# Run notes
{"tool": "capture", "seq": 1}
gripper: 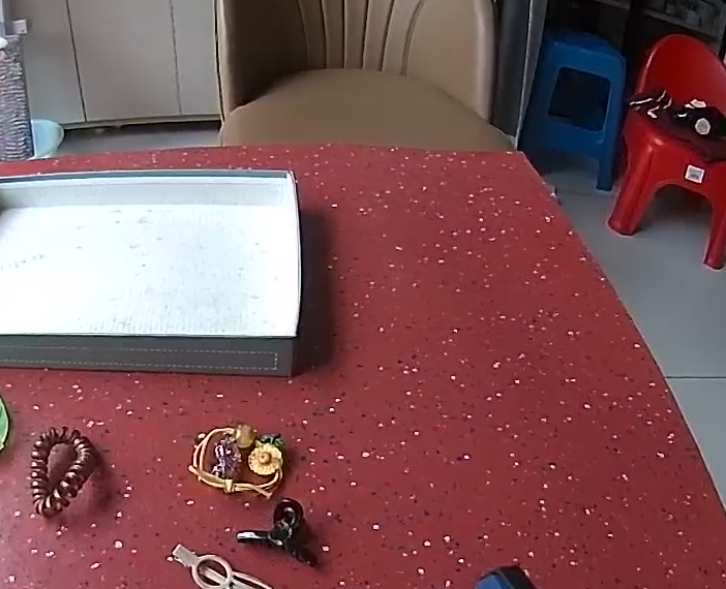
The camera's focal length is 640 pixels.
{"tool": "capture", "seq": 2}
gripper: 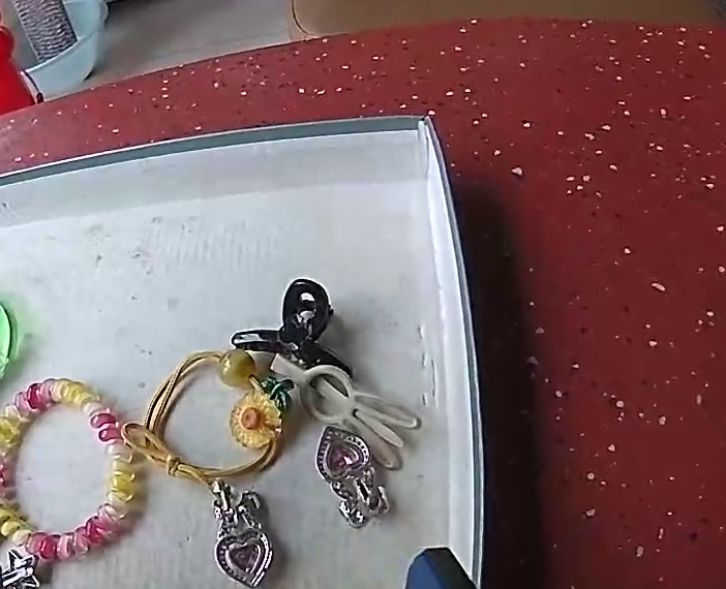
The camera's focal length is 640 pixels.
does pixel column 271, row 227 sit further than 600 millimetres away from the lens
No.
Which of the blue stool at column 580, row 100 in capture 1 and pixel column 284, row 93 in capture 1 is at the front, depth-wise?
Pixel column 284, row 93 in capture 1.
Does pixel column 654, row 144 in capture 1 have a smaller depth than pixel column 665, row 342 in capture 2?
No.
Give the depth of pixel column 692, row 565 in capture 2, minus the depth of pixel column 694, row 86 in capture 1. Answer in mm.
-1524 millimetres.
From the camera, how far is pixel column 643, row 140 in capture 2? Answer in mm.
288 millimetres.
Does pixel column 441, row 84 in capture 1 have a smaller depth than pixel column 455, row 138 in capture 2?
No.
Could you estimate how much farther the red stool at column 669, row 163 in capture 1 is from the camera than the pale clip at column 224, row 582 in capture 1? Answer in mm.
1306 millimetres.
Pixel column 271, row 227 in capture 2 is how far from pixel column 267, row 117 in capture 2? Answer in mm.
79 millimetres.
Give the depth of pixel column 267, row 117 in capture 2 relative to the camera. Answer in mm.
314 millimetres.
